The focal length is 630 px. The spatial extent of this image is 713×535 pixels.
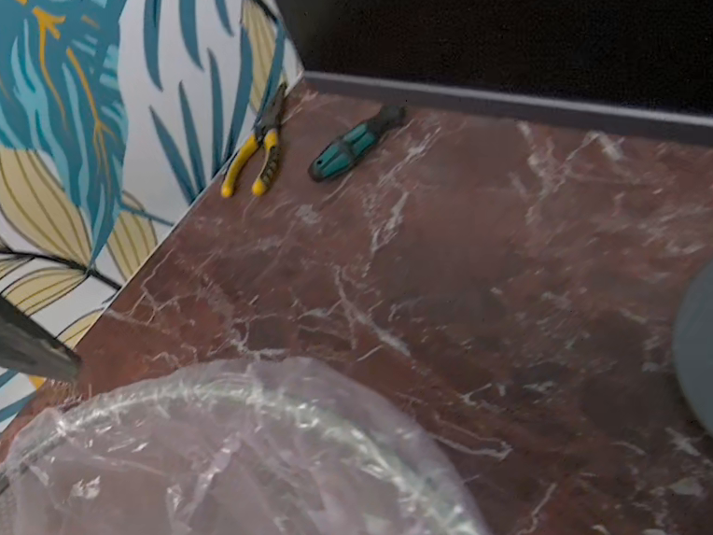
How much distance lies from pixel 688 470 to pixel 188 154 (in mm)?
554

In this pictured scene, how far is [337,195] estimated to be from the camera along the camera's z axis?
2.142 feet

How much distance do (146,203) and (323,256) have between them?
0.822 ft

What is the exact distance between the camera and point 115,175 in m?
0.685

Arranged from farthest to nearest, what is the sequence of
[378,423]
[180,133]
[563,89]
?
[180,133] > [563,89] > [378,423]

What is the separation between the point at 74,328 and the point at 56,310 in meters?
0.036

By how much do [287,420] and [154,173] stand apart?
0.589m

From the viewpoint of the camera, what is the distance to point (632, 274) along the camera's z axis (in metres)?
0.525

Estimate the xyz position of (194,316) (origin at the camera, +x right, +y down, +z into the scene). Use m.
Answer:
(-0.158, 0.043, 0.613)

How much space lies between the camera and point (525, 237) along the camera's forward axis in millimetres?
567

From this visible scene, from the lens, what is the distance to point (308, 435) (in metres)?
0.200

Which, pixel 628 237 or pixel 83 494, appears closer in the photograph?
pixel 83 494

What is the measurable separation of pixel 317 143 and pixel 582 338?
1.065 ft

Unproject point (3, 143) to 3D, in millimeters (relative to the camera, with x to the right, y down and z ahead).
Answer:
(-343, -122, 568)

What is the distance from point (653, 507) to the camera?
0.429 m

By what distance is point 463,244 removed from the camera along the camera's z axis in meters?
0.578

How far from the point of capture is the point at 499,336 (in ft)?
1.706

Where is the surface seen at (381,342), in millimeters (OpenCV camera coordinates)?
(15, 57, 542)

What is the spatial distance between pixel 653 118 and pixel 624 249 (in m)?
0.197

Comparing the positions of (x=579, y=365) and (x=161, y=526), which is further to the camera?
(x=579, y=365)

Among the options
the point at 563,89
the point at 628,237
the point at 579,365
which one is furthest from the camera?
the point at 628,237

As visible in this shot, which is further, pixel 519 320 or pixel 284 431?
pixel 519 320

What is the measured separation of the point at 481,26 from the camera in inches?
14.28
